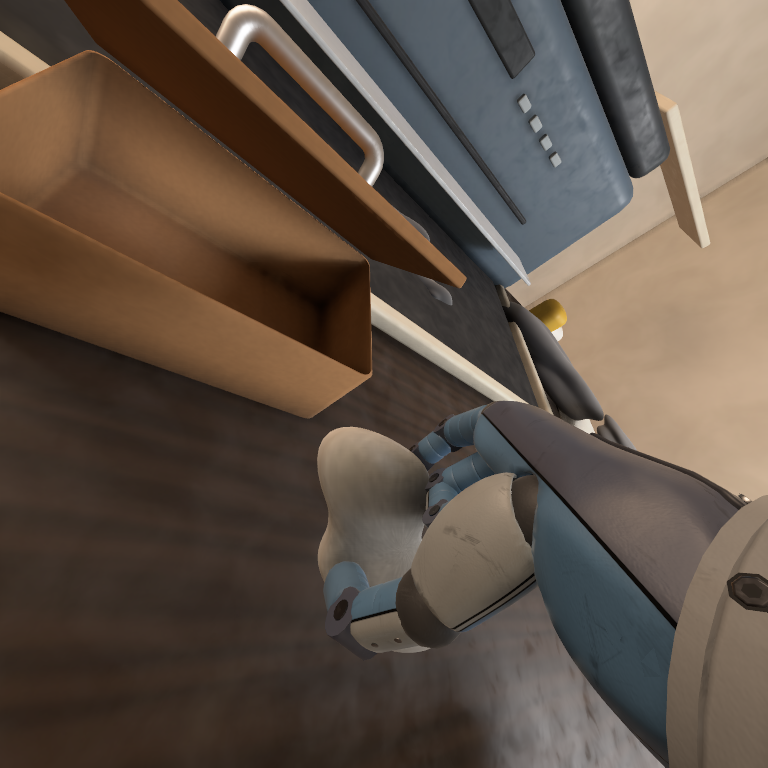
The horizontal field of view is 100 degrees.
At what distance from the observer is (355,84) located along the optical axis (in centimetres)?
51.5

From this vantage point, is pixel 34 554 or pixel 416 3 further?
pixel 416 3

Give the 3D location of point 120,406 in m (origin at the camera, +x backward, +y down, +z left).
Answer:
(-0.209, 0.015, 0.171)

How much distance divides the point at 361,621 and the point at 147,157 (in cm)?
35.4

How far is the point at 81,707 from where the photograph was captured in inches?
5.79

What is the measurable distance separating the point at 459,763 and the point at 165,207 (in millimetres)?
535

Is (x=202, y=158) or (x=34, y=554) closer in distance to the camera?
(x=34, y=554)

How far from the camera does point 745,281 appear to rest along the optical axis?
83.81 inches

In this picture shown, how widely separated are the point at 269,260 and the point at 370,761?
41.9 cm

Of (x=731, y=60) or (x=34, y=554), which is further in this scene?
(x=731, y=60)

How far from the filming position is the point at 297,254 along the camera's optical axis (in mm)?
336

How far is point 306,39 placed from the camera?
58.2 centimetres

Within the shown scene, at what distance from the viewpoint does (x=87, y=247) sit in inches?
6.15

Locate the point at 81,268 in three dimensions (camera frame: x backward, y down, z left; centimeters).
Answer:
(-16.5, -5.9, 15.5)

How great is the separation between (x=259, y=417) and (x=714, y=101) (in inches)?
130.90

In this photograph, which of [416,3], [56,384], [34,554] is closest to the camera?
[34,554]

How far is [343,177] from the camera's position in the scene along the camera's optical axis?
0.161 m

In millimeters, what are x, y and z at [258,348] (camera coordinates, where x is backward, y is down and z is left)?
(-220, -24, 86)

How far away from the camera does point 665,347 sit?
2321 mm

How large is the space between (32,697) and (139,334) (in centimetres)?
18.0

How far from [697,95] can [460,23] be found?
2.566 meters

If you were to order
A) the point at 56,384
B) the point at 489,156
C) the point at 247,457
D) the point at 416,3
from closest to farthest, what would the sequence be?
the point at 56,384 → the point at 247,457 → the point at 416,3 → the point at 489,156

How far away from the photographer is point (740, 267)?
2.175 m
